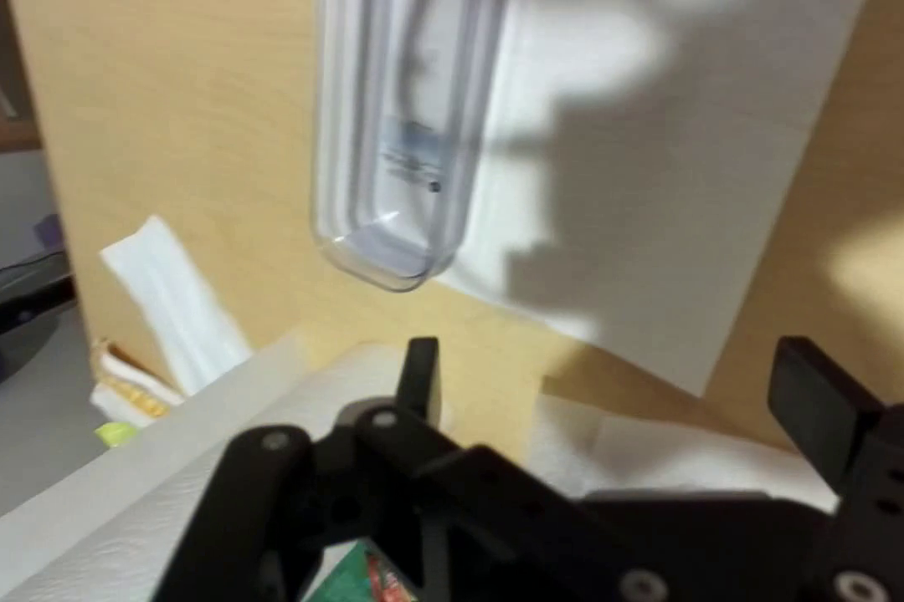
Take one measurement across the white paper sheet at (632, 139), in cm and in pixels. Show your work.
Real size ≈ 15.8 cm
Endpoints: (495, 84), (781, 199)
Apparent size = √((781 − 495)² + (199 − 84)²) = 308 px
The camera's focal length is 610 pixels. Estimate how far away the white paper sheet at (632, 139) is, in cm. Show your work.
Depth = focal length × real size ÷ apparent size = 610 × 15.8 ÷ 308 = 31.3 cm
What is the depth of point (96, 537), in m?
0.296
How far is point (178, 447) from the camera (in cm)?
37.4
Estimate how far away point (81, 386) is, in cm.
113.4
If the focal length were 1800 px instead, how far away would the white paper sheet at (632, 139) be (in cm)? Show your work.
Depth = focal length × real size ÷ apparent size = 1800 × 15.8 ÷ 308 = 92.3 cm
